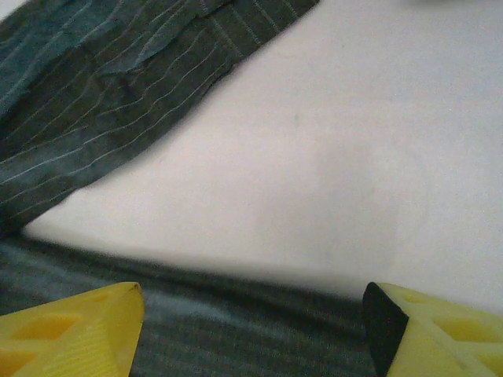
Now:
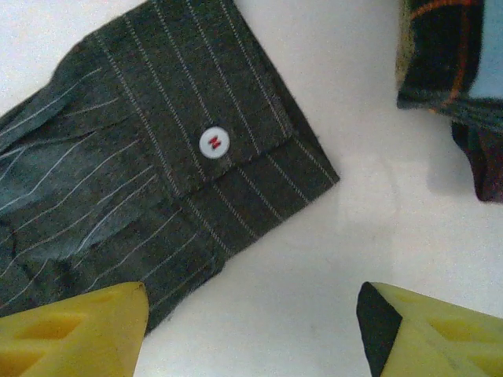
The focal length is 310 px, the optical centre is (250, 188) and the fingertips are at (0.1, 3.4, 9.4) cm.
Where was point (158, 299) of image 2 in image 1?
[188, 95]
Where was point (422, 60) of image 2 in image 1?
out of view
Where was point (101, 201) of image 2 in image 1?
[152, 21]
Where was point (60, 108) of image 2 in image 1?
out of view
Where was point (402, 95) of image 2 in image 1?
out of view
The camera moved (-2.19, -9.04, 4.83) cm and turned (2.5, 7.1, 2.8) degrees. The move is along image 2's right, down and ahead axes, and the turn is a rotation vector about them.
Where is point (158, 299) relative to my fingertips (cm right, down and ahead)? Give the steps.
Same point in image 1: (188, 95)
Lens distortion: small
Corrected for the turn = (188, 95) rotated by (-2.5, -7.1, -2.8) degrees = (144, 111)
Disparity in y = 111 - 299 = -188 px
Pixels from centre = 111 - 188 = -77 px
Depth = (focal length · move down - pixels from centre · move ahead) / disparity = (310 · (-9.04) - (-77) · 4.83) / (-188) = (-2802.4 - (-371.91)) / (-188) = -2430.49 / (-188) = 12.9 cm
Right of the camera = (x - centre x) · depth / focal length = (158 - 250) · 12.9 / 310 = -3.8 cm
Down from the camera = (y - centre y) · depth / focal length = (299 - 188) · 12.9 / 310 = 4.6 cm
From the fingertips = (right, down, depth) - fingertips = (-3.8, 4.6, 12.9) - (0.1, 3.4, 9.4) = (-3.9, 1.2, 3.5) cm
If I closed now, would that point be between the fingertips? no
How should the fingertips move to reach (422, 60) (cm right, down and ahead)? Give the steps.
Same point in image 1: out of view, so can't triangulate
Depth ≈ 8.3 cm
Right of the camera = (x - centre x) · depth / focal length = (422 - 250) · 8.3 / 310 = 4.6 cm
Down from the camera = (y - centre y) · depth / focal length = (60 - 188) · 8.3 / 310 = -3.4 cm
From the fingertips = (right, down, depth) - fingertips = (4.6, -3.4, 8.3) - (0.1, 3.4, 9.4) = (4.5, -6.8, -1.1) cm
If I closed now, would that point be between the fingertips? no
